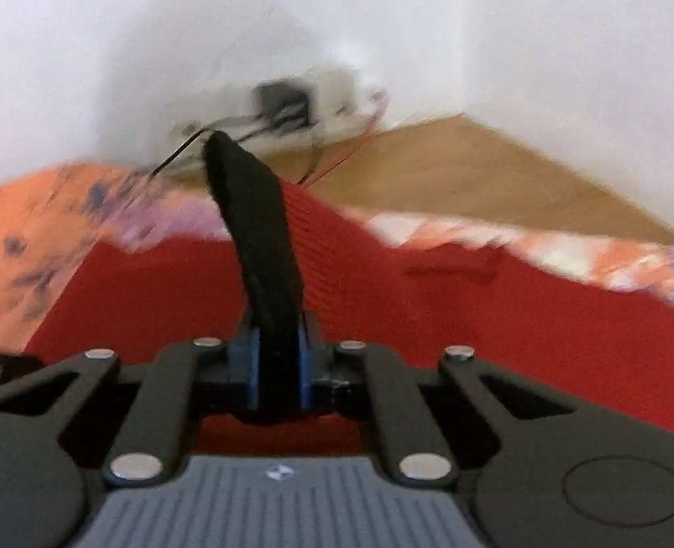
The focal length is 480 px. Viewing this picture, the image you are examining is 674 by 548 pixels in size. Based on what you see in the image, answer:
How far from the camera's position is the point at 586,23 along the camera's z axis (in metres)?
0.413

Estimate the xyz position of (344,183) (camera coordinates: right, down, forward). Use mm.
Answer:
(9, -93, 492)

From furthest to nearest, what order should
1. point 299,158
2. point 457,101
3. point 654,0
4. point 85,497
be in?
point 457,101, point 299,158, point 654,0, point 85,497

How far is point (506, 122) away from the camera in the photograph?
0.580 m

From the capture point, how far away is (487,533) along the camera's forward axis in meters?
0.048

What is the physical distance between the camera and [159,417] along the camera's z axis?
67 millimetres

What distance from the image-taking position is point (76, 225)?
1.272 ft

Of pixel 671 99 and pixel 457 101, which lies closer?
pixel 671 99

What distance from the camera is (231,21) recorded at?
1.458ft

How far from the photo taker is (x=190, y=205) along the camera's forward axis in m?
0.399

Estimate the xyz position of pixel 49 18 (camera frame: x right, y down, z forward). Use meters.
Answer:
(-0.271, -0.236, 0.350)

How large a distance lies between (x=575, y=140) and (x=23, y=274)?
1.900 ft

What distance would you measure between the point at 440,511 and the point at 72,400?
57 millimetres

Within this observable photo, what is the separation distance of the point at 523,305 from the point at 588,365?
2.57 inches

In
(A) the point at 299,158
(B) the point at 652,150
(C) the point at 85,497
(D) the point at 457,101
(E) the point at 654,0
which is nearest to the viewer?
(C) the point at 85,497

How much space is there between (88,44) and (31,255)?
214mm

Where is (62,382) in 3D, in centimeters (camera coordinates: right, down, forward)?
(-4.9, 2.2, 7.6)

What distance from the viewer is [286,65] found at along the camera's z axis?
50.2 centimetres

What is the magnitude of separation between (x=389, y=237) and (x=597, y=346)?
18.3cm

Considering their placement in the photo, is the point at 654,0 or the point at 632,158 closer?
the point at 654,0

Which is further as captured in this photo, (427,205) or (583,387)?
(427,205)

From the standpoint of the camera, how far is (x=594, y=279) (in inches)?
13.61

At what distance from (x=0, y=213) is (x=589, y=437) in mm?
480
